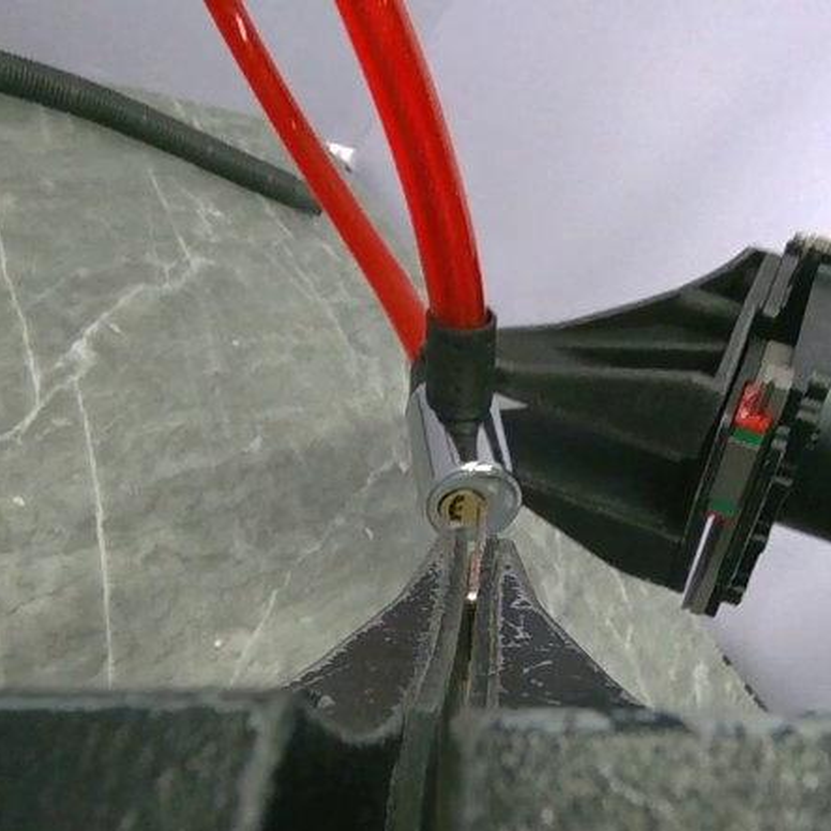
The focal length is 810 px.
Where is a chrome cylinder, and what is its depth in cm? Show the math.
Location: (469, 496)
Endpoints: (413, 473), (503, 446)
Apparent size = sqrt((503 - 413)^2 + (473 - 446)^2) = 94 px
Real size: about 2.2 cm
Distance from the camera = focal length * real size / apparent size = 810 * 2.2 / 94 = 19.0 cm
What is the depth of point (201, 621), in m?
0.377
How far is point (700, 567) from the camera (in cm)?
21.9
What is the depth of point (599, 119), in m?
0.704
